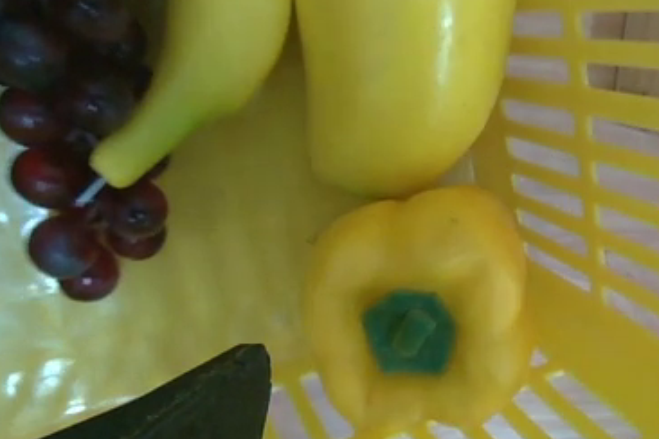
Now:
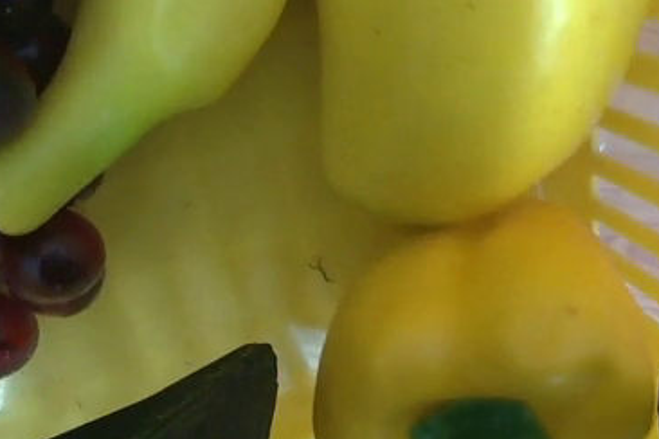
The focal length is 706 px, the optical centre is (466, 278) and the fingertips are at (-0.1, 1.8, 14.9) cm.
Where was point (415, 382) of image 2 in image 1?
[362, 282]
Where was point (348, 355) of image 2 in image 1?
[315, 265]
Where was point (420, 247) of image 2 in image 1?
[371, 205]
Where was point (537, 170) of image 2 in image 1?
[448, 153]
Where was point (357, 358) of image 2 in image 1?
[320, 264]
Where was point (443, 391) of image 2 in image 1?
[379, 284]
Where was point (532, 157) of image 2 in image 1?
[440, 141]
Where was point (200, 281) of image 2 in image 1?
[231, 248]
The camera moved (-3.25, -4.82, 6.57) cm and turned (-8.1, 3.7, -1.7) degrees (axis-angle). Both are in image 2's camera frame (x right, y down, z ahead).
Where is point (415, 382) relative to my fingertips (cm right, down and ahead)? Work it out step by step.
In image 1: (362, 282)
Lens distortion: small
With the camera's turn undone = (362, 282) rotated by (8.1, -3.7, 1.7) degrees = (315, 177)
Disparity in y = 177 − 382 = -205 px
Pixels from centre = 177 − 278 = -101 px
Depth = (focal length × move down − pixels from centre × move ahead) ÷ disparity = (706 × (-4.82) − (-101) × 6.57) ÷ (-205) = (-3402.92 − (-663.57)) ÷ (-205) = -2739.35 ÷ (-205) = 13.4 cm
Right of the camera = (x − centre x) × depth ÷ focal length = (415 − 466) × 13.4 ÷ 706 = -1.0 cm
Down from the camera = (y − centre y) × depth ÷ focal length = (382 − 278) × 13.4 ÷ 706 = 2.0 cm
Offset = (right, down, depth) − fingertips = (-1.0, 2.0, 13.4) − (-0.1, 1.8, 14.9) = (-0.9, 0.2, -1.5) cm
Would the fingertips close on that exact spot? maybe
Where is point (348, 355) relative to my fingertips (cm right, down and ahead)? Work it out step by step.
In image 1: (315, 265)
Lens distortion: small
With the camera's turn undone = (315, 265) rotated by (8.1, -3.7, 1.7) degrees = (266, 158)
Disparity in y = 158 − 355 = -197 px
Pixels from centre = 158 − 278 = -120 px
Depth = (focal length × move down − pixels from centre × move ahead) ÷ disparity = (706 × (-4.82) − (-120) × 6.57) ÷ (-197) = (-3402.92 − (-788.4)) ÷ (-197) = -2614.52 ÷ (-197) = 13.3 cm
Right of the camera = (x − centre x) × depth ÷ focal length = (348 − 466) × 13.3 ÷ 706 = -2.2 cm
Down from the camera = (y − centre y) × depth ÷ focal length = (355 − 278) × 13.3 ÷ 706 = 1.5 cm
Offset = (right, down, depth) − fingertips = (-2.2, 1.5, 13.3) − (-0.1, 1.8, 14.9) = (-2.1, -0.3, -1.6) cm
Would the fingertips close on that exact spot? maybe
